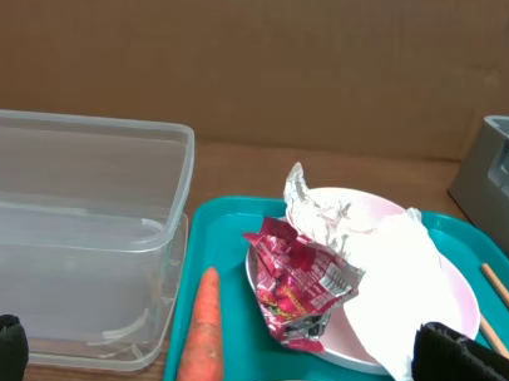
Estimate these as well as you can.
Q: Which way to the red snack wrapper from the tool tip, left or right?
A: right
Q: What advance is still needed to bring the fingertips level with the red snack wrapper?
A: 0.170 m
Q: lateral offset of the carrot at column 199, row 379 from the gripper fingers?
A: 0.012 m left
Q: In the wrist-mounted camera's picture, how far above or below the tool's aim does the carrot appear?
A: 0.131 m down
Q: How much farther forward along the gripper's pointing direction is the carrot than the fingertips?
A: 0.096 m
